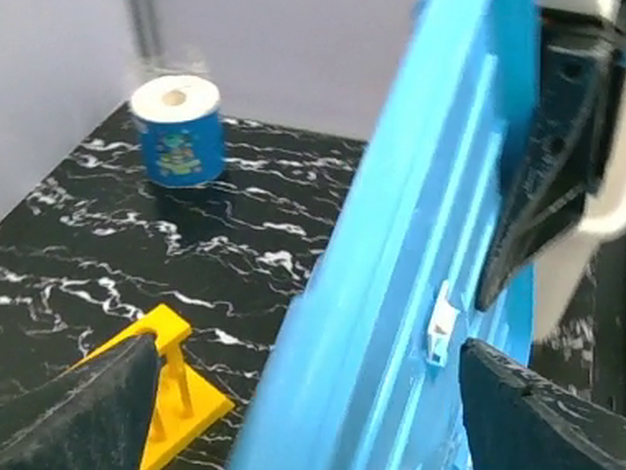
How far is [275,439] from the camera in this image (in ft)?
0.357

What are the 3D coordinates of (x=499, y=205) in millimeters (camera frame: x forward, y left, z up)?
(303, -88, 14)

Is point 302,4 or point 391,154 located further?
point 302,4

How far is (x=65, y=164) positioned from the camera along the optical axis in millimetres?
885

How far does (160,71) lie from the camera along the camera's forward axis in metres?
1.037

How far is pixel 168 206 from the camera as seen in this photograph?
2.666ft

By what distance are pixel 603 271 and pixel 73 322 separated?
0.589 meters

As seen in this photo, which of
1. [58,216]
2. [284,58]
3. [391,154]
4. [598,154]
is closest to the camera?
[391,154]

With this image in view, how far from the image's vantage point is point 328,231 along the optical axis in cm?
77.5

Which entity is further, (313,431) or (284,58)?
(284,58)

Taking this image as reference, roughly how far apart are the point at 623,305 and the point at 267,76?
0.596 meters

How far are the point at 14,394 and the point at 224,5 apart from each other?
605mm

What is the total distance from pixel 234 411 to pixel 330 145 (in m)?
0.441

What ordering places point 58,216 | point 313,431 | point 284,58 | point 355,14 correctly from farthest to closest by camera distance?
point 284,58 > point 355,14 > point 58,216 > point 313,431

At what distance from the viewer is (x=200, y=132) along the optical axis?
2.614ft

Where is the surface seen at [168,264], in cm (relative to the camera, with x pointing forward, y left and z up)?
(73.6, 16.5, -3.4)

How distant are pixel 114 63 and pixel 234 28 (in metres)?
0.188

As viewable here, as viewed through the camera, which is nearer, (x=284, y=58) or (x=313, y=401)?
(x=313, y=401)

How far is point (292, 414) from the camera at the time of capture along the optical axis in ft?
0.362

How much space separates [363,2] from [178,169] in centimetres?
33.0

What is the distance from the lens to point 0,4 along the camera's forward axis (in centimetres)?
73.5

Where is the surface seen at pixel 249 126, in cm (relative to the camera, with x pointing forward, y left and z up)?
(94.8, 9.2, 15.8)

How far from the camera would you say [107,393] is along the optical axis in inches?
4.45
